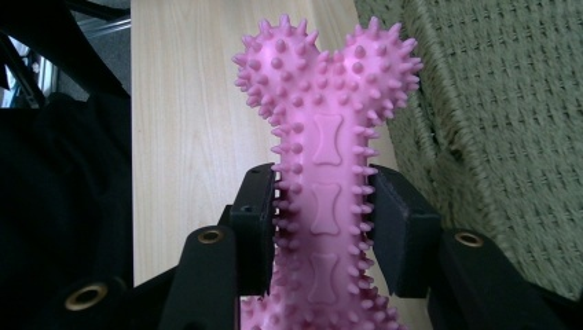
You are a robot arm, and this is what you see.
Q: What distance is the toy located at x=327, y=158 from the camera at (mm)? Reply in plain English.
A: 75 mm, roughly.
Q: Measure point x=536, y=272 to the toy located at x=327, y=158, straight line. (in mm) Reply in plain English.
A: I'd say 223 mm.
Q: Say whether point x=32, y=55 is located less than 800 mm from the camera that shot this.
A: No
Q: Tell which is farther away: point x=154, y=74 or point x=536, y=272. Reply in plain English.
A: Point x=154, y=74 is the farther one.
Q: What's the depth to point x=311, y=58 (mm)? Reply in plain English.
A: Somewhere near 76 mm.
